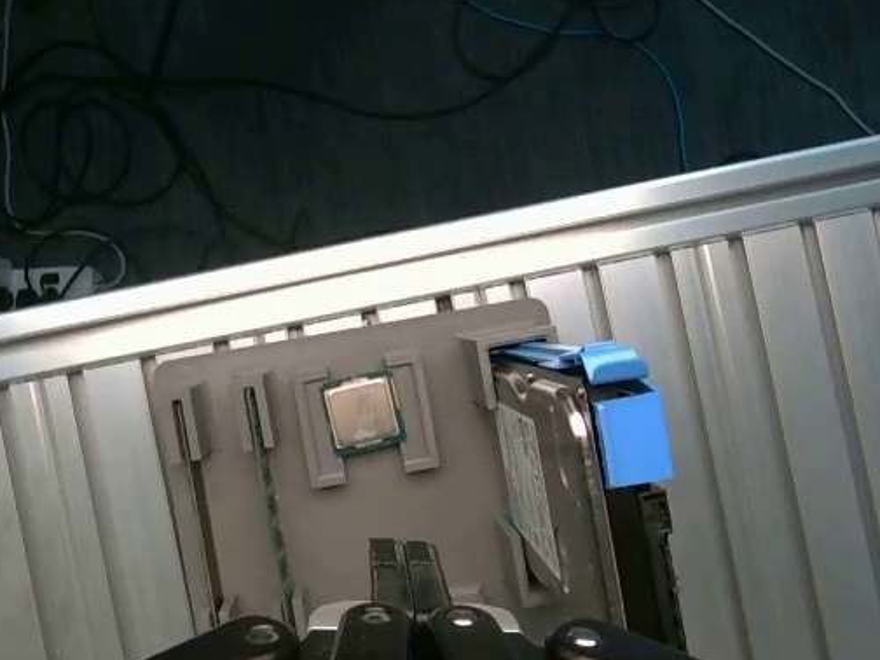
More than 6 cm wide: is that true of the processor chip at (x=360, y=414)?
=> No.
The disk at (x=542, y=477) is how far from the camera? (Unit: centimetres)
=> Estimated at 26.1 cm.
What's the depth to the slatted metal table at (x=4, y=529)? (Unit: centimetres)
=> That's 36.3 cm.
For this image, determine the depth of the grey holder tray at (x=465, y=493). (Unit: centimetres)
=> Roughly 35.4 cm from the viewpoint.
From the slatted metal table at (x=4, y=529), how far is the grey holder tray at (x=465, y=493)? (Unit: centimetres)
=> My estimate is 24.3 cm.
